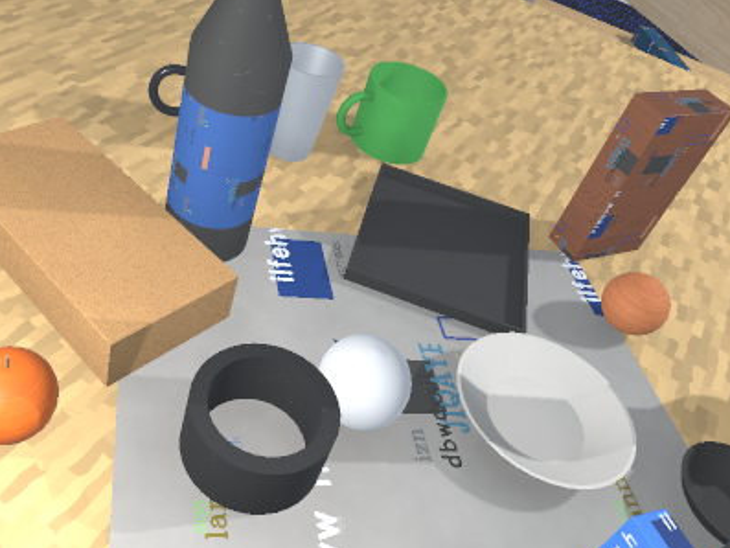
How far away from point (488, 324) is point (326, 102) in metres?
0.262

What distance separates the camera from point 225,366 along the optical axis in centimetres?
48.8

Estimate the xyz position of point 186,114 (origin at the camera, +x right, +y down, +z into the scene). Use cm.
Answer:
(-13.3, -11.9, 53.4)

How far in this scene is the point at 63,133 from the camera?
61.0cm

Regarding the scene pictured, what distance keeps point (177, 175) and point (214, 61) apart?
114mm

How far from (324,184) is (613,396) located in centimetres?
32.7

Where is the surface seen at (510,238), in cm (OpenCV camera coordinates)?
(14.5, -3.7, 76.5)

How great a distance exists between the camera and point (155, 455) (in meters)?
0.480

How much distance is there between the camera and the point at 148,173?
0.681 m

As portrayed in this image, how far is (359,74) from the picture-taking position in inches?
37.04

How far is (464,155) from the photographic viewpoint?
866mm

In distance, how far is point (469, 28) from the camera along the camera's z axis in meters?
1.147

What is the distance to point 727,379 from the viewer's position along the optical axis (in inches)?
27.92
